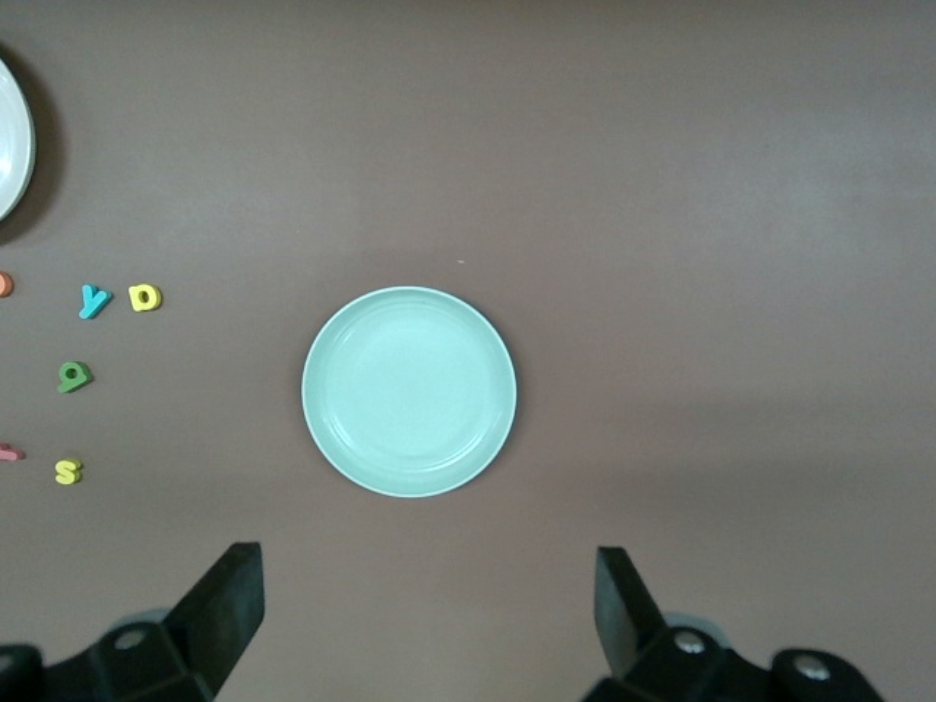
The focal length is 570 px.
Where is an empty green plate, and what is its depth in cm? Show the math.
Position in the image: (411, 389)
Edges: (302, 392), (516, 392)
Apparent span = 516 - 302 = 214 px
Real span: about 20.0 cm
Depth = focal length * real span / apparent span = 570 * 20.0 / 214 = 53.3 cm
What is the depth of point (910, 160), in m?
0.509
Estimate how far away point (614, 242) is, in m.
0.525
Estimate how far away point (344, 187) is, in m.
0.524
